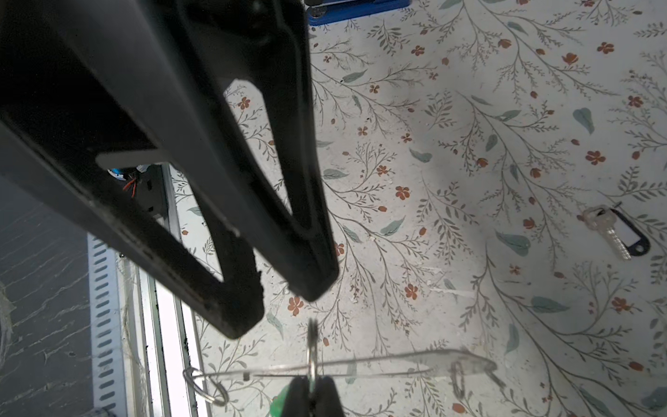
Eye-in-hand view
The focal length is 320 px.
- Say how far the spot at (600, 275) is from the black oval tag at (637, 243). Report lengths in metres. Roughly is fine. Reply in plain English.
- Measured in 3D, the distance from the spot at (600, 275) to the black oval tag at (637, 243) is 0.04 m.
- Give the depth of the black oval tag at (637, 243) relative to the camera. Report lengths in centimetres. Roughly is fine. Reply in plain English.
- The depth of the black oval tag at (637, 243) is 32 cm.
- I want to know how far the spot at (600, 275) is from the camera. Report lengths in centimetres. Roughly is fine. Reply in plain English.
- In camera coordinates, the spot at (600, 275) has a depth of 31 cm.
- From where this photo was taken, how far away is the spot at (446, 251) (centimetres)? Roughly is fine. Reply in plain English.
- Looking through the camera, the spot at (446, 251) is about 34 cm away.
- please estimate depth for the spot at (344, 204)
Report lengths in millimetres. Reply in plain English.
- The distance from the camera to the spot at (344, 204) is 376 mm.
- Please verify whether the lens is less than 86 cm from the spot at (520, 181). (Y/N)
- Y.
